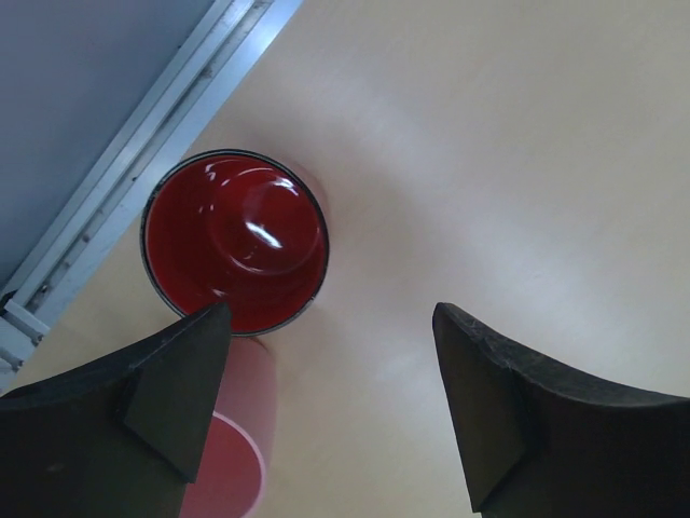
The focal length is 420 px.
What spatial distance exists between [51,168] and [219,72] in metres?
0.117

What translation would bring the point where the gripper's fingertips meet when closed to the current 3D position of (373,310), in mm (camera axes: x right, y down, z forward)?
(23, 15, 142)

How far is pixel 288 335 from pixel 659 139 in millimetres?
271

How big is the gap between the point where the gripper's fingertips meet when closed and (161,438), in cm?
6.9

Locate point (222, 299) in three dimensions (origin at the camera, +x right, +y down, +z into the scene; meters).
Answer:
(-0.072, 0.020, 0.241)

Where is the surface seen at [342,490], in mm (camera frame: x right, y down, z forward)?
(-5, 177, 329)

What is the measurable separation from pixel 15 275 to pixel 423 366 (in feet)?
1.026

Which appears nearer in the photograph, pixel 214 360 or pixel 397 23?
pixel 214 360

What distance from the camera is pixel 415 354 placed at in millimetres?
300

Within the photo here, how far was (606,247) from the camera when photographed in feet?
0.915

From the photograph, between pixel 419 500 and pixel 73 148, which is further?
pixel 419 500

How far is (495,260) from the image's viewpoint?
0.926 ft

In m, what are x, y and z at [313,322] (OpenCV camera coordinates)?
(-0.024, 0.040, 0.295)

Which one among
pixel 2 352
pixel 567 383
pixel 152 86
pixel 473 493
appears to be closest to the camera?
pixel 567 383

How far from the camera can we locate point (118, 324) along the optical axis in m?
0.297

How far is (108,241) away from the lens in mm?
302

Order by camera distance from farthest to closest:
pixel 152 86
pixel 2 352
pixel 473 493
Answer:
pixel 2 352, pixel 152 86, pixel 473 493

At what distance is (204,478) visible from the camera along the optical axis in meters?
0.233

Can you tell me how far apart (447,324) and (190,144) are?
223mm

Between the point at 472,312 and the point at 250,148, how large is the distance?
18.4 centimetres

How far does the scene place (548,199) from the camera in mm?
271

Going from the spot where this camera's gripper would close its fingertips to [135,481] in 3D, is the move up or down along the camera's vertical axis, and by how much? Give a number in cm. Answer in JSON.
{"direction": "down", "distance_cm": 2.8}

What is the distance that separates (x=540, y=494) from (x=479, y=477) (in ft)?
0.103

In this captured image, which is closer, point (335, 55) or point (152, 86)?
point (335, 55)

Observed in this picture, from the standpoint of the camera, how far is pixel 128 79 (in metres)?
0.244

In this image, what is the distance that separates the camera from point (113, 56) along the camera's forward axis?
21.9 cm

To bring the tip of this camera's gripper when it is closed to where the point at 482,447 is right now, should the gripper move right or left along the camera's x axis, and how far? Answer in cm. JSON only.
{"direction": "right", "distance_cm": 3.7}
